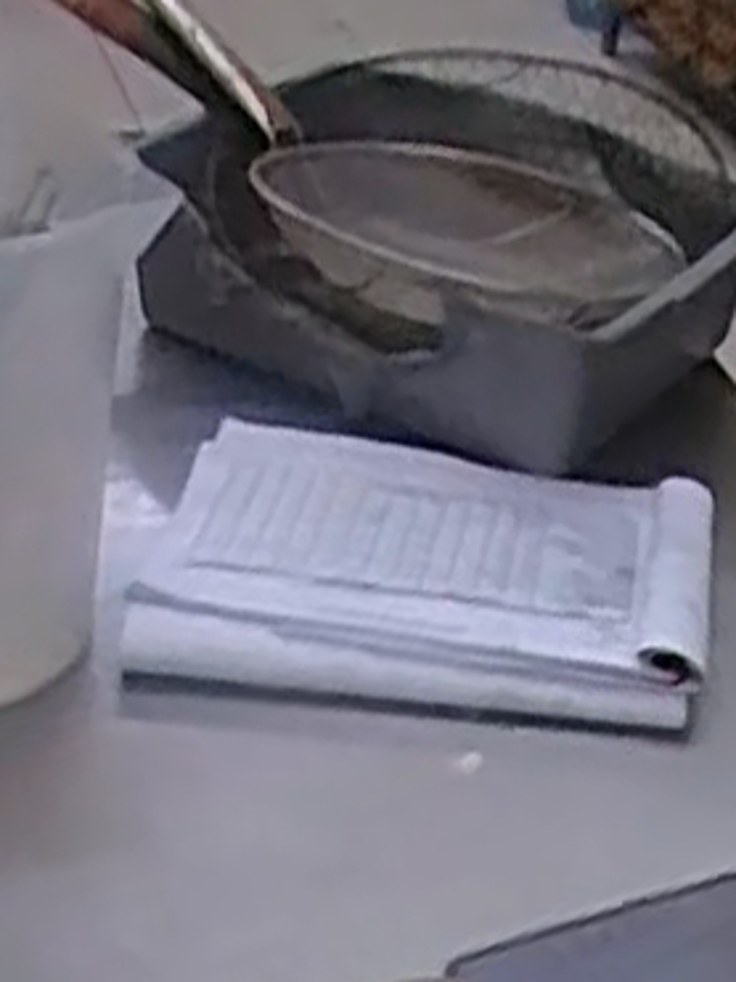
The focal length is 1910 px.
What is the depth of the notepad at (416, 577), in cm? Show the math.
Endpoints: (150, 546), (712, 618)
Physical size ~ 32.4 cm
Size in the image = sqrt((712 - 150)**2 + (618 - 546)**2) = 567 px
Distance = focal length * physical size / size in the image = 1910 * 32.4 / 567 = 109.1 cm
